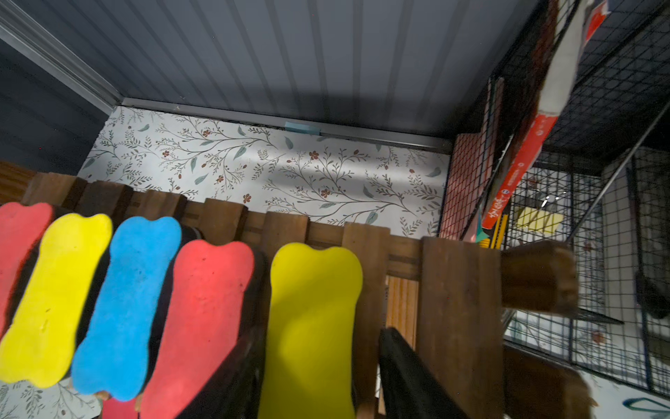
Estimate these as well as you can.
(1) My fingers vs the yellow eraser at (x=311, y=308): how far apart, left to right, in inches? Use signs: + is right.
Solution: -0.2
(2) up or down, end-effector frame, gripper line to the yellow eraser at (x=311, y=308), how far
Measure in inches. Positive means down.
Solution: -0.6
